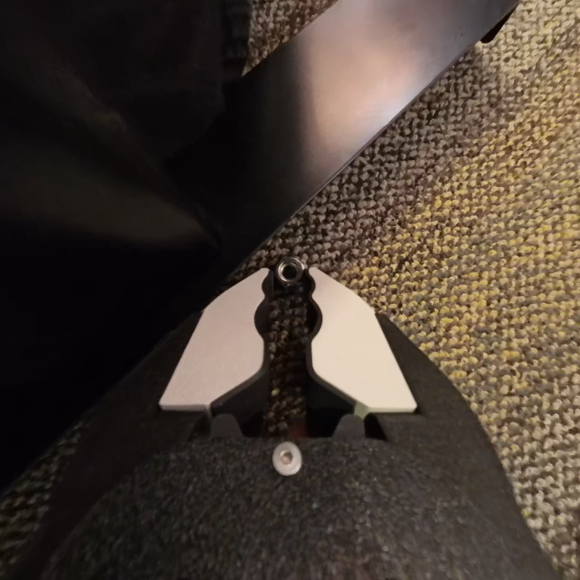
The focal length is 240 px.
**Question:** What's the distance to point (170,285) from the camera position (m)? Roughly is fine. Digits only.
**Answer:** 0.11

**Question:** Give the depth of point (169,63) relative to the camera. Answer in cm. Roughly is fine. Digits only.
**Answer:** 8

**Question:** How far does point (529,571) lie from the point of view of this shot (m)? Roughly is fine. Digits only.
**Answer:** 0.04

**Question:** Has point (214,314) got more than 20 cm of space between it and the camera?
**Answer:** nope

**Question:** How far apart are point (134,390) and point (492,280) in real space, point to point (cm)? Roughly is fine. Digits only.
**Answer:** 19

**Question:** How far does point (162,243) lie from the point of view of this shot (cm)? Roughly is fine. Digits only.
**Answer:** 8

